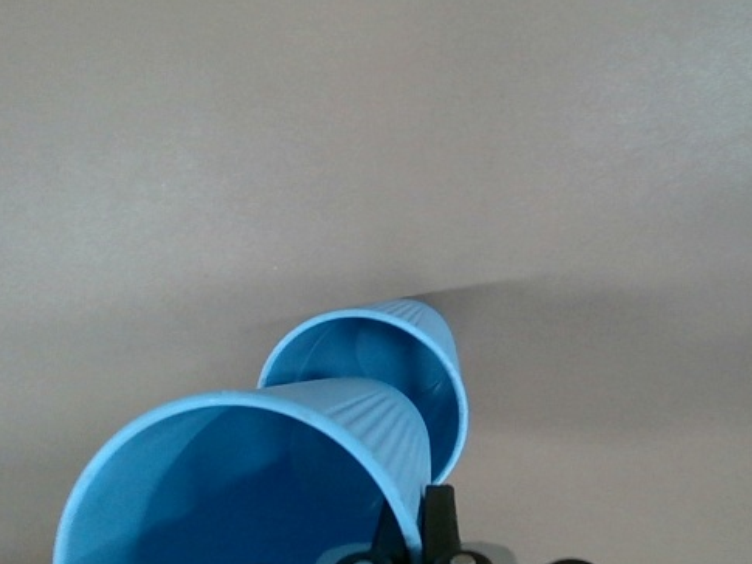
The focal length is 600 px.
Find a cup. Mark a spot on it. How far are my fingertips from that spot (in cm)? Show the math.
Where the fingertips would meet: pixel (423, 516), depth ≈ 16.4 cm
Cup: pixel (222, 482), depth ≈ 18.5 cm
Forward = object depth − fingertip depth = 18.5 − 16.4 = 2.1 cm
Right of the fingertips ≈ -6.4 cm
Down from the fingertips ≈ -0.2 cm
Straight-line distance = √(forward² + right² + down²) = √(2.1² + (-6.4)² + (-0.2)²) = 6.7 cm
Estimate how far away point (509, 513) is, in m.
0.351
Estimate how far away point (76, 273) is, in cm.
34.5
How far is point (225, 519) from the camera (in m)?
0.182
